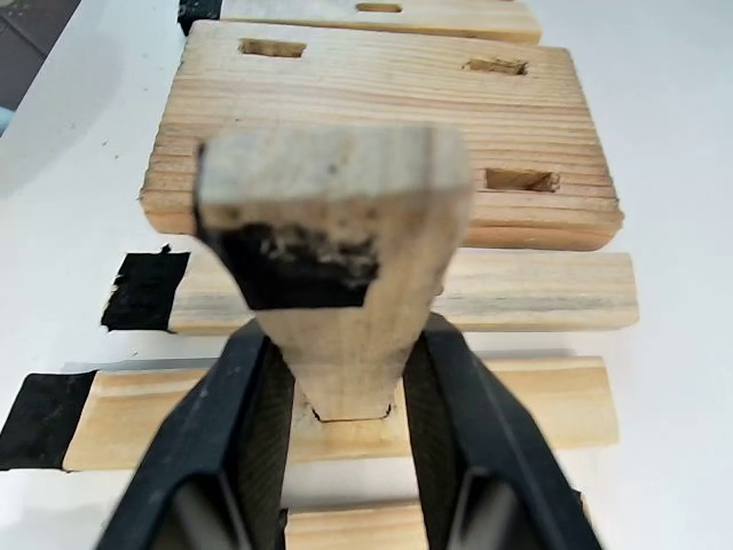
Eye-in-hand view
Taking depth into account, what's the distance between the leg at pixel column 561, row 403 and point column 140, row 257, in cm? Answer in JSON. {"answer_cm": 18.7}
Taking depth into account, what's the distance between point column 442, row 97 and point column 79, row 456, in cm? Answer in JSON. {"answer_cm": 20.0}
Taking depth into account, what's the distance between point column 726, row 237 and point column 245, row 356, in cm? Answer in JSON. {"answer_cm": 23.8}
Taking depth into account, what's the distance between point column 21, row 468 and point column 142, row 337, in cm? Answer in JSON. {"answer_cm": 6.0}
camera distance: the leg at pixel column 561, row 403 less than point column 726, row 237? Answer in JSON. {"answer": true}
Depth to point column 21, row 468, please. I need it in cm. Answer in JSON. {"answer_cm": 12.4}
